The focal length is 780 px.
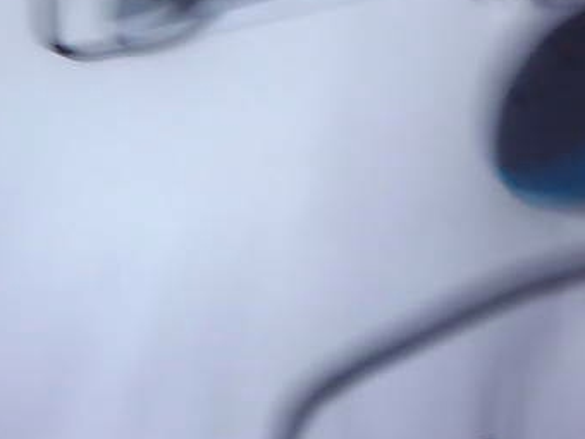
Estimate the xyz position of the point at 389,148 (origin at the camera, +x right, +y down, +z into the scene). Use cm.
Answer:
(3.1, -2.2, 24.7)

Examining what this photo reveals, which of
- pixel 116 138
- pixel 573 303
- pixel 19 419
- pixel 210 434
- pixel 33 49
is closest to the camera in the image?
pixel 573 303

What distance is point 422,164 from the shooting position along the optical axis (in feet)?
0.78

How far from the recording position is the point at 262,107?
0.949ft

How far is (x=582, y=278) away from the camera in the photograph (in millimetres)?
197

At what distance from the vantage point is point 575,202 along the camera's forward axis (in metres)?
0.19

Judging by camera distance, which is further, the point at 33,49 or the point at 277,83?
the point at 33,49

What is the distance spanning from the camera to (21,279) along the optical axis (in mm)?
320

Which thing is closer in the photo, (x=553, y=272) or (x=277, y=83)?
(x=553, y=272)

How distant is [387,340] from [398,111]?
7.6cm

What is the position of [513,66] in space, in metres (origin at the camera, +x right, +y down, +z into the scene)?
(0.059, -0.041, 0.210)

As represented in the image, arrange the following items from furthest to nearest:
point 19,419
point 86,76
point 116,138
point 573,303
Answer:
1. point 86,76
2. point 116,138
3. point 19,419
4. point 573,303

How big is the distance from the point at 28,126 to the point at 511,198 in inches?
9.84

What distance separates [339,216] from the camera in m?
0.25

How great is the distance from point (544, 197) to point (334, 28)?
122 mm

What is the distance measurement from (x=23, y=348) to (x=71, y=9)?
0.20 metres

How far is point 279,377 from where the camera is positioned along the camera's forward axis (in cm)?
23.2

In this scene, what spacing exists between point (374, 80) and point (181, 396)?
12.1 centimetres

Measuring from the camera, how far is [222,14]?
1.079ft

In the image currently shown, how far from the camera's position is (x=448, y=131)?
23.8 cm

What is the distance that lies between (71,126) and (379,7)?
0.16 m

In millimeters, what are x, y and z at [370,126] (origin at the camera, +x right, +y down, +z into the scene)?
(26, -30, 256)

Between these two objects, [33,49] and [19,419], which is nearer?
[19,419]
